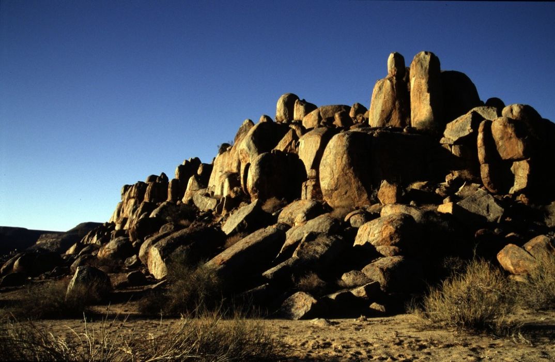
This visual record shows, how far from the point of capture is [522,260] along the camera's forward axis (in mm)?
13258

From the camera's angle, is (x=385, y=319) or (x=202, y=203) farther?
(x=202, y=203)

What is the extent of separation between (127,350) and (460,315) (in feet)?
23.4

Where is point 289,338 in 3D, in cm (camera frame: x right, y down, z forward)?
(25, 344, 906)

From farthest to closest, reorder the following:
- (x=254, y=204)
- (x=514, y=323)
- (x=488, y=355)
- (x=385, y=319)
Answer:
(x=254, y=204), (x=385, y=319), (x=514, y=323), (x=488, y=355)

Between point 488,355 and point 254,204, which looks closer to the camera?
point 488,355

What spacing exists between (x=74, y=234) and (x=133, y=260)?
52865 millimetres

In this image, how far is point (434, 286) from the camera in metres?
13.3

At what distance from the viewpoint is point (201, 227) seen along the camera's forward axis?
19922mm

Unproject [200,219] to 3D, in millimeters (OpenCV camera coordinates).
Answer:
(-5319, 2615, 28531)

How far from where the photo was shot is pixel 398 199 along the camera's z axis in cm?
1952

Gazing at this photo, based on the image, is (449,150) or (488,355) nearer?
(488,355)

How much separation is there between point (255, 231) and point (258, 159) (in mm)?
9823

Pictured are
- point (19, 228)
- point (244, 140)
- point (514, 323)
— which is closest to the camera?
point (514, 323)

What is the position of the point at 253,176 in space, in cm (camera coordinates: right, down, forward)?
(-156, -28, 2688)

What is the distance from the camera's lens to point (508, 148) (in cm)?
2056

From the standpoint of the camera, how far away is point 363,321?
1076cm

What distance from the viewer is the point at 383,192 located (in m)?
20.0

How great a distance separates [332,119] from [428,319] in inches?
922

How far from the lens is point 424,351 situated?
25.8ft

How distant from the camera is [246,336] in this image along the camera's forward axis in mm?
6531

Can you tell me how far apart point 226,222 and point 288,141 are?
9139 mm

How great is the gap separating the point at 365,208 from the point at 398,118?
9.09 metres
